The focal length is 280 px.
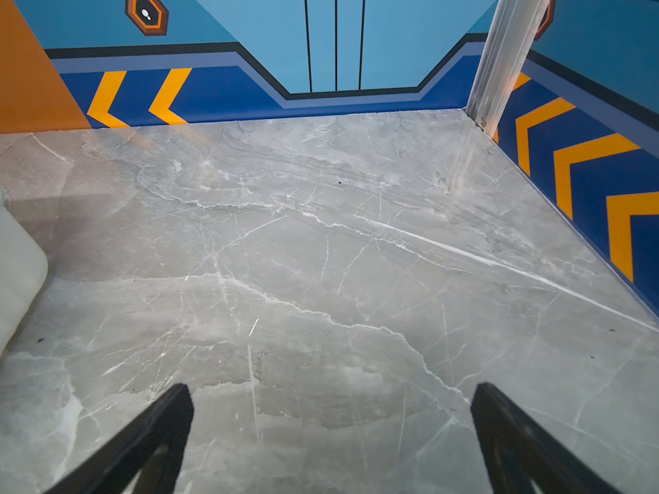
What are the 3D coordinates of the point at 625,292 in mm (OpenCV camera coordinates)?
(222, 32, 201)

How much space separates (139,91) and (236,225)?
278 millimetres

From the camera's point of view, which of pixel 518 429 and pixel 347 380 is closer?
pixel 518 429

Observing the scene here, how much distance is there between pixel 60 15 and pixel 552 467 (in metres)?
0.528

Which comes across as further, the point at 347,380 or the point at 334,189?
the point at 334,189

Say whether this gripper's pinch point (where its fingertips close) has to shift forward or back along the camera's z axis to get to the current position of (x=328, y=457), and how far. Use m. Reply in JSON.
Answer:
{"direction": "forward", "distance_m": 0.051}

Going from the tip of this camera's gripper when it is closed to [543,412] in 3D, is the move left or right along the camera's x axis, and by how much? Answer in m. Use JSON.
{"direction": "right", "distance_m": 0.119}

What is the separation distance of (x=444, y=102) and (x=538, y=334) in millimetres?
369

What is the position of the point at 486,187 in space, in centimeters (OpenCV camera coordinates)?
(16.4, -5.9, 28.2)

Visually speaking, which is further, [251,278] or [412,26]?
[412,26]

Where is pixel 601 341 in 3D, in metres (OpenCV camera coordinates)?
(0.181, 0.058, 0.178)

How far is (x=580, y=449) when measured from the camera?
14.4 centimetres

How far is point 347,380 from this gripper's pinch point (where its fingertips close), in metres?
0.079

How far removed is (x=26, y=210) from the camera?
27.4 cm

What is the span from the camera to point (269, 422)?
157mm

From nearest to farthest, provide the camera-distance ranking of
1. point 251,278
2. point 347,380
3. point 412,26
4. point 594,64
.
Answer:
point 347,380 < point 251,278 < point 594,64 < point 412,26

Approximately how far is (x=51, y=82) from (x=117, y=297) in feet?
1.124

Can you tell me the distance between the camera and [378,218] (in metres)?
0.255

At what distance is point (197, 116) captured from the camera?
16.03 inches

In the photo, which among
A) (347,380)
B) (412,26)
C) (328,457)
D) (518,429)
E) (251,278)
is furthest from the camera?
(412,26)

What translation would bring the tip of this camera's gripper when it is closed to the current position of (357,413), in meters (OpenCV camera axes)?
(0.014, 0.040, 0.062)

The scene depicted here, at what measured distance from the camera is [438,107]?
17.08 inches

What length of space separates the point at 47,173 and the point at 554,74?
57.9 centimetres

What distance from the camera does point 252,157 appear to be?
1.057ft

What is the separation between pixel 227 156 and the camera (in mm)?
325

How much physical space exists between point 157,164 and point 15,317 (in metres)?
0.184

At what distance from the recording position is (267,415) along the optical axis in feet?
0.521
